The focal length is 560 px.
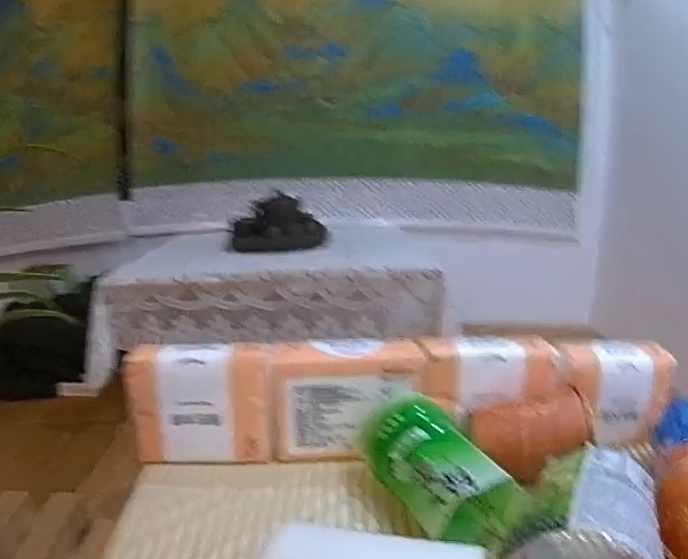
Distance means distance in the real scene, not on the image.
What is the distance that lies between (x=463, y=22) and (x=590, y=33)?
44.7 cm

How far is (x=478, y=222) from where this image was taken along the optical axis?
5.940 feet

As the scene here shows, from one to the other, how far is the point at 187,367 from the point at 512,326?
1.631 meters

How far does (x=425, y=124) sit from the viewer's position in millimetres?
1735

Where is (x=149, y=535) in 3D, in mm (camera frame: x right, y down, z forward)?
(-129, 159, 315)

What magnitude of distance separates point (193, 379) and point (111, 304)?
2.563ft

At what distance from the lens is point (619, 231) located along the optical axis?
1686mm

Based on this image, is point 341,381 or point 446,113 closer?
point 341,381

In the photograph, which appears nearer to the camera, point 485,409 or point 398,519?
point 398,519

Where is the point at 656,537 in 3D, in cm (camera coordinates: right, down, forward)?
(14.9, 11.4, 21.0)

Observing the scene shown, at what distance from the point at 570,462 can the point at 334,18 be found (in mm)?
1672

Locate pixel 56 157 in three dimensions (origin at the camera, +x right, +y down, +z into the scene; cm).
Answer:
(-95.0, -45.4, 166.2)

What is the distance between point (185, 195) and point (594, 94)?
1.403 meters

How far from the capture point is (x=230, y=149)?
1.719m

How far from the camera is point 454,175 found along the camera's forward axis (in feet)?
5.818

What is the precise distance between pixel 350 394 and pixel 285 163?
1425 millimetres

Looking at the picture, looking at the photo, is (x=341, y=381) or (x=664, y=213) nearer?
(x=341, y=381)

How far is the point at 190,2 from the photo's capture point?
5.242 ft

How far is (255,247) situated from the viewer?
1.291 metres

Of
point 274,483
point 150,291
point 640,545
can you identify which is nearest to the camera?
point 640,545

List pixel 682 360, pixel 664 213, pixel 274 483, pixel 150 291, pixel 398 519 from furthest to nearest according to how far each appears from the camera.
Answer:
pixel 664 213 > pixel 682 360 > pixel 150 291 > pixel 274 483 > pixel 398 519

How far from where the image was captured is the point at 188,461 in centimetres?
40.3

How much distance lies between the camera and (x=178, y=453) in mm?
402
